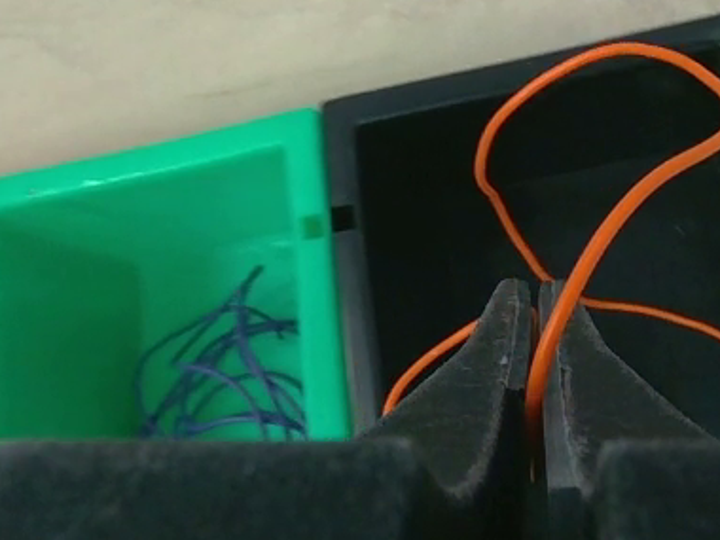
Tell me the distance from the camera to the surface at (306, 52).
Options: 323 cm | 71 cm | 33 cm | 152 cm
Answer: 33 cm
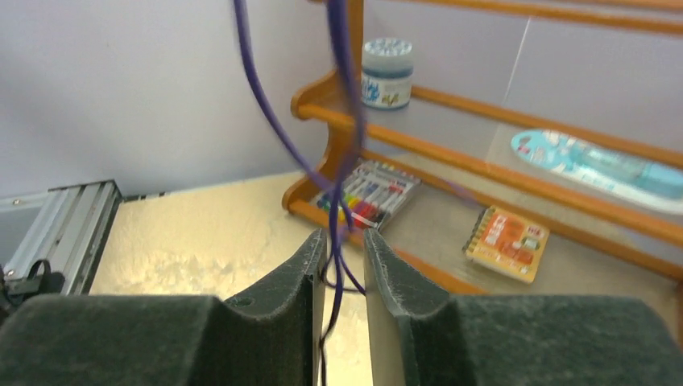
Tell me the distance from the camera to the surface at (424, 168).
Options: 38 cm | 60 cm
Answer: 60 cm
